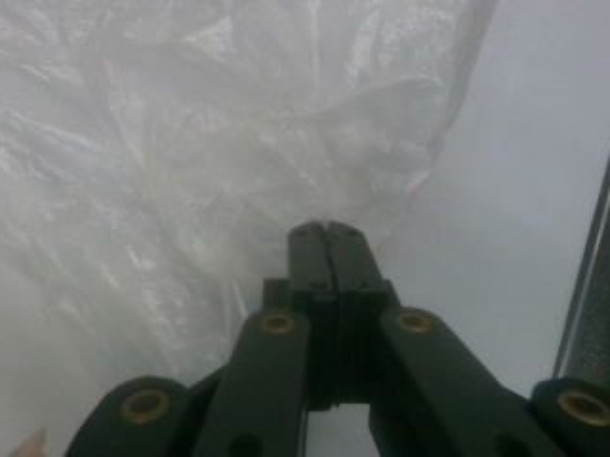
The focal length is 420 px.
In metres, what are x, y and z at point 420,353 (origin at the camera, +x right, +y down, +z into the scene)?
(0.018, 0.019, 0.065)

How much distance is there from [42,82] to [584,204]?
0.182m

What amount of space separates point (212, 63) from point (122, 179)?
1.73 inches

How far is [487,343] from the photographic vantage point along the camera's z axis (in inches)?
5.28

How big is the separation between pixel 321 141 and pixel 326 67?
27mm

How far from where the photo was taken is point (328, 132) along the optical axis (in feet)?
0.396

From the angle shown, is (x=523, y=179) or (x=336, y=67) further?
(x=523, y=179)

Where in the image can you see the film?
(197,172)

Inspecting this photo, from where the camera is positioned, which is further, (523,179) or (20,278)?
(523,179)

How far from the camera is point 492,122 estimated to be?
15.3 centimetres

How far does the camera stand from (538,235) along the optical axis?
0.147 metres

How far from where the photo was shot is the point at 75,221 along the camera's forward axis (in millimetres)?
98

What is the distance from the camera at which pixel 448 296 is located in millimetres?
135

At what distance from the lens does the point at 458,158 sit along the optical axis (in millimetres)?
145

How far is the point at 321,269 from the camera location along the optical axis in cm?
8.7

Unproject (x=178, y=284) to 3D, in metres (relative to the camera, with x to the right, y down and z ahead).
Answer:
(-0.031, 0.014, 0.100)

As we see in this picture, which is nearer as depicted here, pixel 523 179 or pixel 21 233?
pixel 21 233
